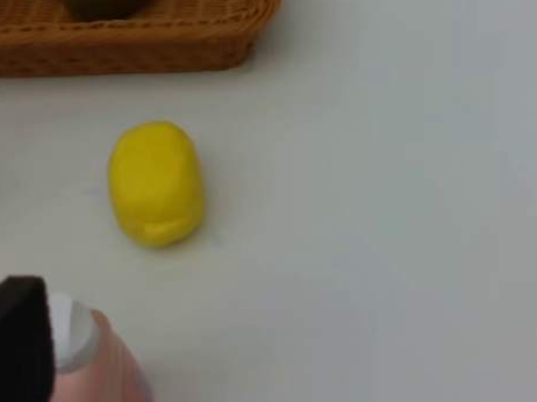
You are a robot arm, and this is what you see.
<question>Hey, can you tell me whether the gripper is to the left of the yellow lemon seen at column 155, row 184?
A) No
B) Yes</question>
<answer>A) No</answer>
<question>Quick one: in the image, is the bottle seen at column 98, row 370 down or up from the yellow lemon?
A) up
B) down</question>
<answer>B) down</answer>
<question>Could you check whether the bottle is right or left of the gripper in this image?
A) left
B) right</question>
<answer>A) left</answer>
